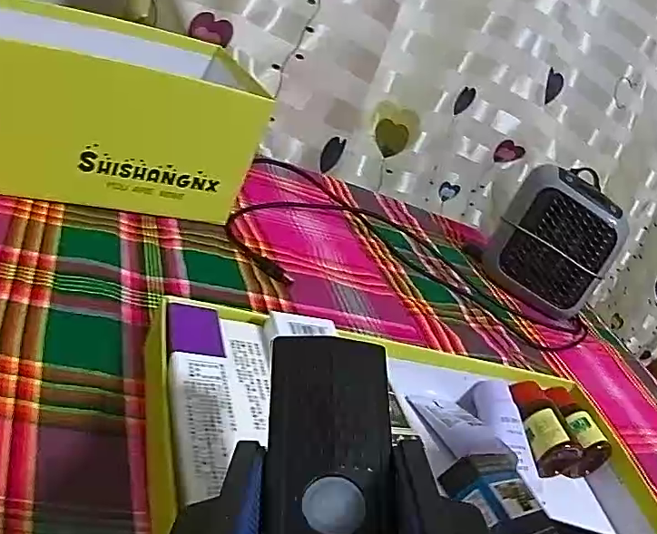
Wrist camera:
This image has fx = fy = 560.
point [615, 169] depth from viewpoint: 90.5 centimetres
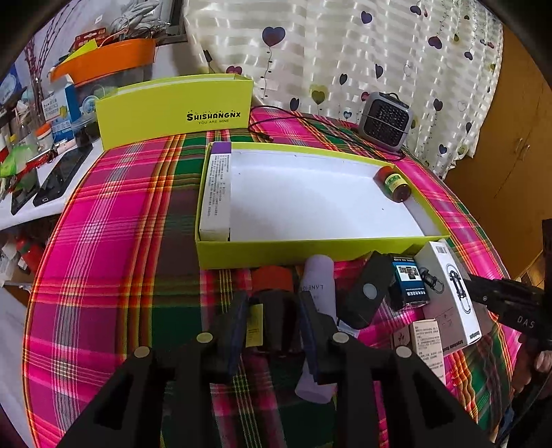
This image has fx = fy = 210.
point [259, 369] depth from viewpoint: 11.9 centimetres
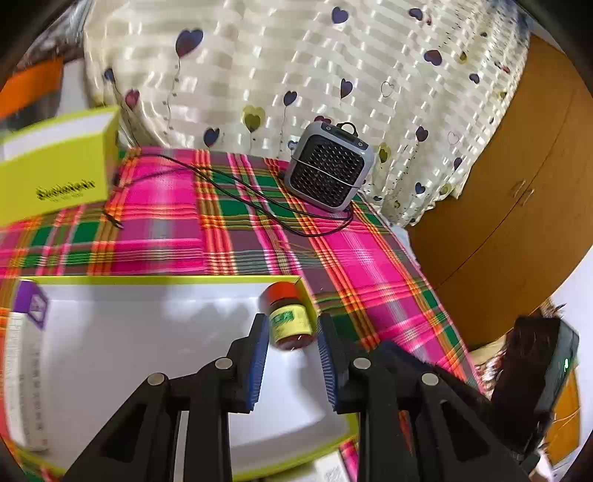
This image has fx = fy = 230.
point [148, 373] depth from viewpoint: 13.1 centimetres
